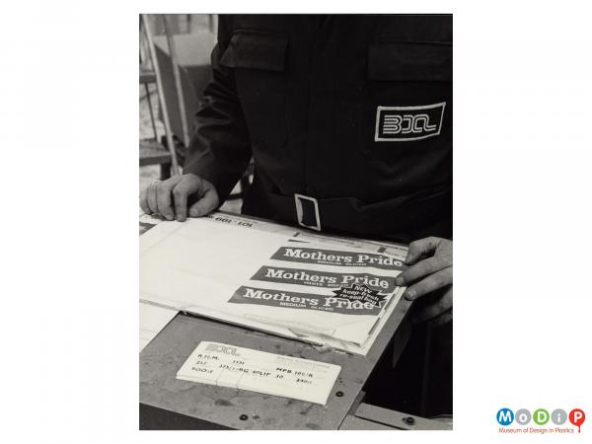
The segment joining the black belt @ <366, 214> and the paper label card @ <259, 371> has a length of 0.37 metres.
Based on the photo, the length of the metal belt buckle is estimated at 0.06 metres.
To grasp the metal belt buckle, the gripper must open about 0.04 metres.
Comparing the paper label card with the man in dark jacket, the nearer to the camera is the paper label card.
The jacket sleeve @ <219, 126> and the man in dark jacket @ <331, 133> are 0.26 metres apart.
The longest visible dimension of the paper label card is 0.17 metres.
